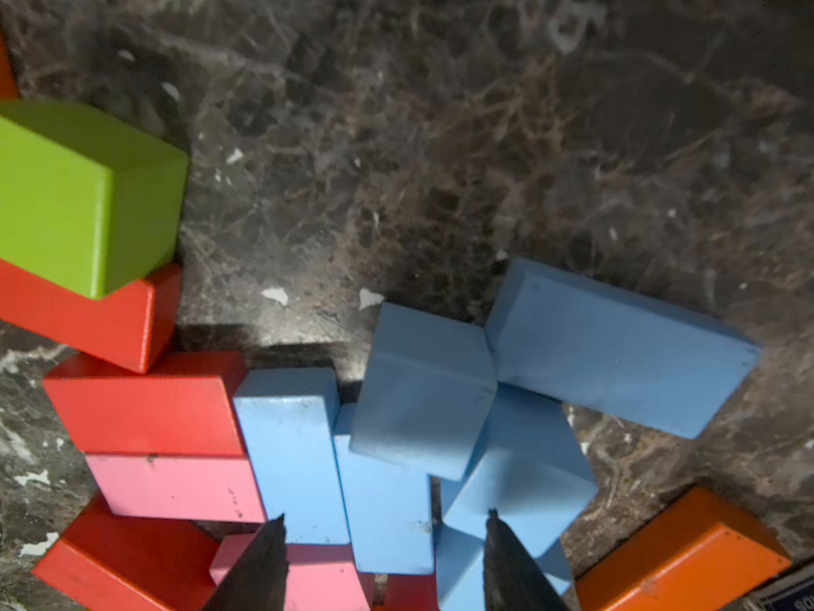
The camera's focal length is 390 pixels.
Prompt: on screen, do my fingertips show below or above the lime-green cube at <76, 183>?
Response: The fingertips appear below the lime-green cube at <76, 183> in the frame.

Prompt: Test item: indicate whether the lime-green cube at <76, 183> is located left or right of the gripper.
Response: It's left for the lime-green cube at <76, 183>.

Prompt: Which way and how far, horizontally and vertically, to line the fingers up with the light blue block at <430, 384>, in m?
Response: Slide 0.011 m right and 0.035 m up.

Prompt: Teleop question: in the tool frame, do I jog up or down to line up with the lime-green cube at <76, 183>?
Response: You'd move up.

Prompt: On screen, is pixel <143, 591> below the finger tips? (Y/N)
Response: Y.

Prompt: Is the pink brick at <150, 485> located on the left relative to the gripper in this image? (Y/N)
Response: Y.

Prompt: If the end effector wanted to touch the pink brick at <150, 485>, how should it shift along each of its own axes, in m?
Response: You'd move 0.082 m left, 0.022 m down and 0.034 m forward.

